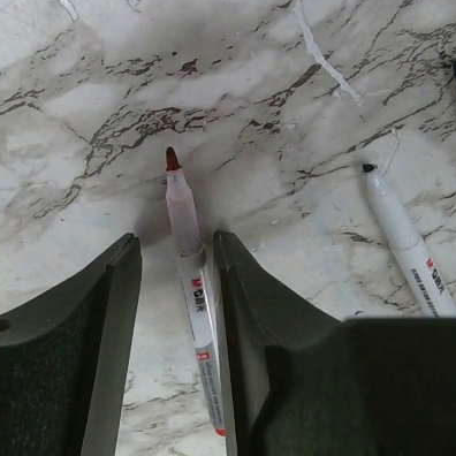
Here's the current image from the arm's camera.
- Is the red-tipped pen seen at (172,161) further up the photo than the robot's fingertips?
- yes
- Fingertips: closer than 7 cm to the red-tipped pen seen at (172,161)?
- yes
